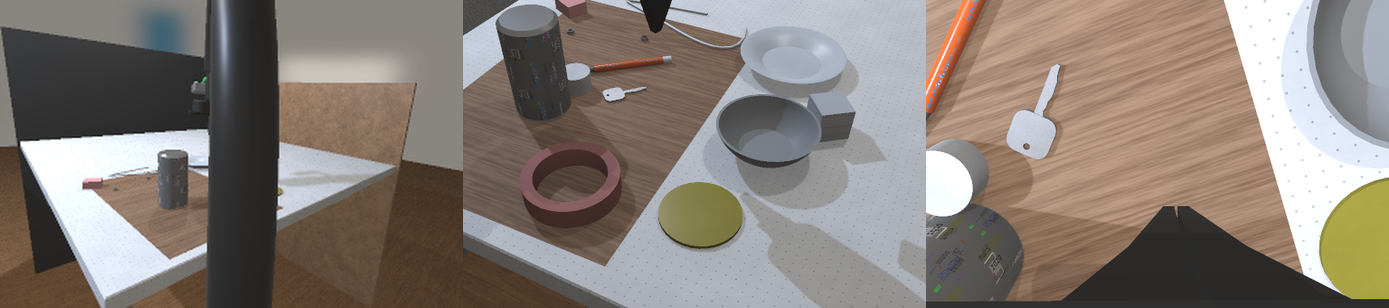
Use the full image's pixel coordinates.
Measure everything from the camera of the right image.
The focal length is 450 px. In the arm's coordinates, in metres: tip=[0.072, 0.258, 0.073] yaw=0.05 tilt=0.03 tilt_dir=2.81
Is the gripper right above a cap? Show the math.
Cap: at (946, 177)
Spot straight below the gripper: (1166, 127)
Gap right in the image ≈ -0.119 m
Gap up in the image ≈ -0.022 m
Image right, in the arm's axes = (cos(yaw), sin(yaw)) = (cos(0.05), sin(0.05)) = (0.999, 0.050)
Image up, in the arm's axes = (-sin(yaw), cos(yaw)) = (-0.050, 0.999)
Move = gap right · image right + gap up · image up = -0.119 · (0.999, 0.050) + (-0.022) · (-0.050, 0.999) = (-0.118, -0.028) m
Target = tip + move = (0.072, 0.258) + (-0.118, -0.028) = (-0.046, 0.230) m
Length of the move = √((-0.118)² + (-0.028)²) = 0.121 m
Lined up (within 0.02 m)? 0.121 ≥ 0.02, so no
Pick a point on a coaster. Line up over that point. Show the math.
Coaster: at (1364, 242)
Spot straight below the gripper: (1166, 127)
Gap right in the image ≈ 0.119 m
Gap up in the image ≈ -0.069 m
Image right, in the arm's axes = (cos(yaw), sin(yaw)) = (cos(0.05), sin(0.05)) = (0.999, 0.050)
Image up, in the arm's axes = (-sin(yaw), cos(yaw)) = (-0.050, 0.999)
Move = gap right · image right + gap up · image up = 0.119 · (0.999, 0.050) + (-0.069) · (-0.050, 0.999) = (0.122, -0.063) m
Target = tip + move = (0.072, 0.258) + (0.122, -0.063) = (0.194, 0.195) m
Length of the move = √(0.122² + (-0.063)²) = 0.137 m
Lined up before moving (within 0.02 m)? 0.137 ≥ 0.02, so no
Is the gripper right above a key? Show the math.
Key: at (1035, 124)
Spot straight below the gripper: (1166, 127)
Gap right in the image ≈ -0.075 m
Gap up in the image ≈ 0.003 m
Image right, in the arm's axes = (cos(yaw), sin(yaw)) = (cos(0.05), sin(0.05)) = (0.999, 0.050)
Image up, in the arm's axes = (-sin(yaw), cos(yaw)) = (-0.050, 0.999)
Move = gap right · image right + gap up · image up = -0.075 · (0.999, 0.050) + 0.003 · (-0.050, 0.999) = (-0.075, -0.001) m
Target = tip + move = (0.072, 0.258) + (-0.075, -0.001) = (-0.003, 0.257) m
Length of the move = √((-0.075)² + (-0.001)²) = 0.075 m
Lined up (within 0.02 m)? 0.075 ≥ 0.02, so no
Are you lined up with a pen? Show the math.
Pen: at (955, 41)
Spot straight below the gripper: (1166, 127)
Gap right in the image ≈ -0.112 m
Gap up in the image ≈ 0.049 m
Image right, in the arm's axes = (cos(yaw), sin(yaw)) = (cos(0.05), sin(0.05)) = (0.999, 0.050)
Image up, in the arm's axes = (-sin(yaw), cos(yaw)) = (-0.050, 0.999)
Move = gap right · image right + gap up · image up = -0.112 · (0.999, 0.050) + 0.049 · (-0.050, 0.999) = (-0.114, 0.043) m
Target = tip + move = (0.072, 0.258) + (-0.114, 0.043) = (-0.042, 0.301) m
Length of the move = √((-0.114)² + 0.043²) = 0.122 m
Lined up (within 0.02 m)? 0.122 ≥ 0.02, so no
